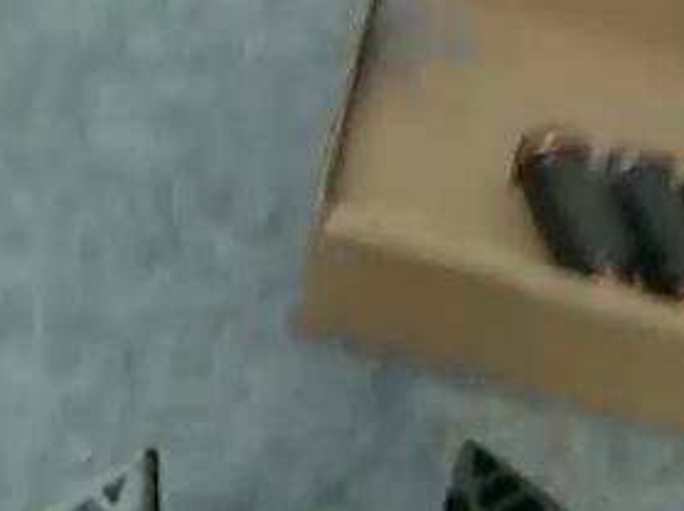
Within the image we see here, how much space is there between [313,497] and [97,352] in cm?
5.5

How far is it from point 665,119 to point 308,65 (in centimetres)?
10.8

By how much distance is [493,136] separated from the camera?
31.4 cm

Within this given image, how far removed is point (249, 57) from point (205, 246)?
2.82 inches

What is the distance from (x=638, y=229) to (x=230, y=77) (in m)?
0.113

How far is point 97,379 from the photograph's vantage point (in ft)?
0.740

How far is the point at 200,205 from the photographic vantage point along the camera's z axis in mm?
263

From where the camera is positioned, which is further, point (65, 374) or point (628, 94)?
point (628, 94)

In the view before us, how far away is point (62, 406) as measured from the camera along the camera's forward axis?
8.65 inches

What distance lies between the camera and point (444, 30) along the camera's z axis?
1.104ft

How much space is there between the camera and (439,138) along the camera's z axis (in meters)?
0.309

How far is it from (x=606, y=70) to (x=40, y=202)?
180 mm

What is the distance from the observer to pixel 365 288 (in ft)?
0.762

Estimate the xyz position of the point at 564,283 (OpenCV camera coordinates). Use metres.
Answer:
(0.045, 0.006, 0.228)

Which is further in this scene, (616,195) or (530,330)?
(616,195)

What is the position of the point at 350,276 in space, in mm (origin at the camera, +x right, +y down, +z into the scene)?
(2, 4, 230)

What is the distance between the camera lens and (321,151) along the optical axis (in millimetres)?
287

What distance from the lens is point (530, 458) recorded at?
0.239 meters

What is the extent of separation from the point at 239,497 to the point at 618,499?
82mm

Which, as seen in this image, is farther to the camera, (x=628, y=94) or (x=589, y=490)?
(x=628, y=94)

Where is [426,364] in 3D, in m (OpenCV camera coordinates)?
(0.019, 0.025, 0.248)
